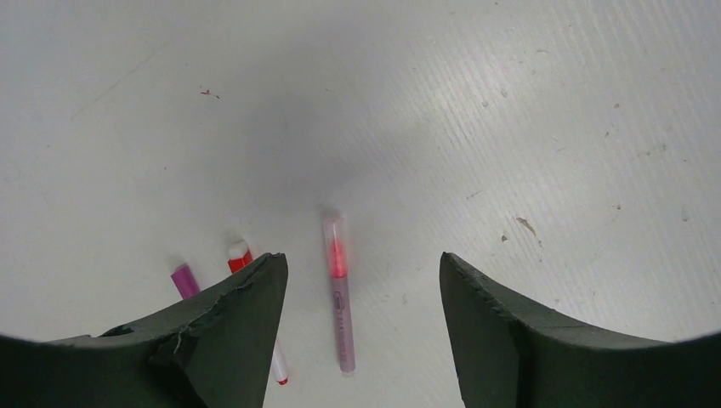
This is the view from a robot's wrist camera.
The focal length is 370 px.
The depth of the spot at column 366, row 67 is 21.2cm.
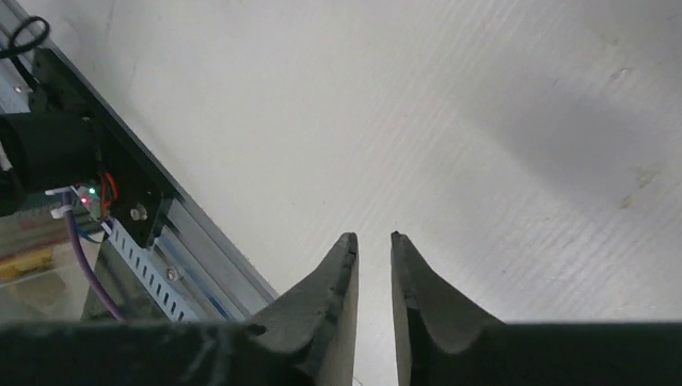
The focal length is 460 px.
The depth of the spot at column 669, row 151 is 16.4cm.
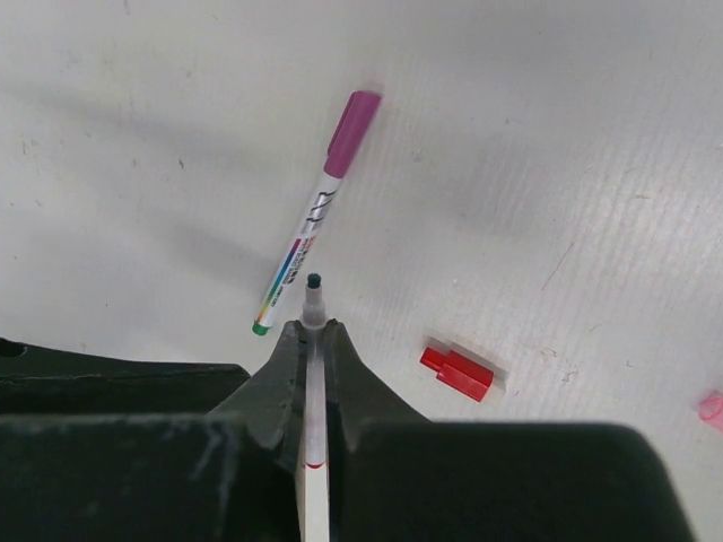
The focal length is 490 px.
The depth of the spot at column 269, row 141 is 24.7cm.
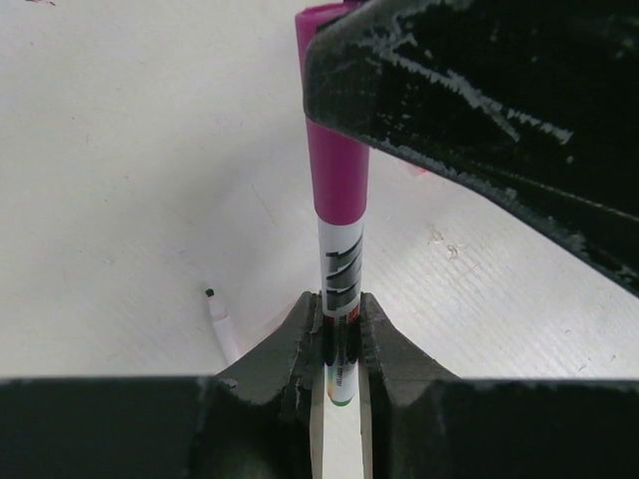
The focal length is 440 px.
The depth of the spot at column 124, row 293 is 21.6cm.
